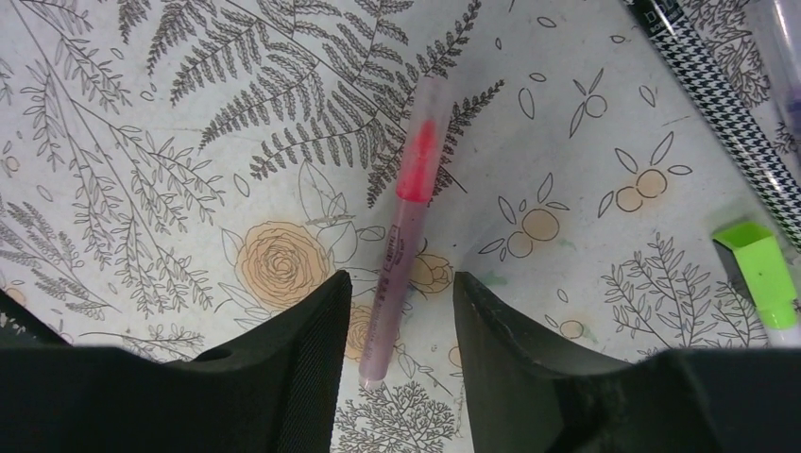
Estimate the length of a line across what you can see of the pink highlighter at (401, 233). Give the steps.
True size ≈ 1.2 cm
Opposite edges: (389, 231), (420, 237)
Apparent size = √((420 - 389)² + (237 - 231)²) = 32 px
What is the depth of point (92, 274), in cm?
17.8
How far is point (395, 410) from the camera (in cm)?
17.7
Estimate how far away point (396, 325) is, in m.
0.16
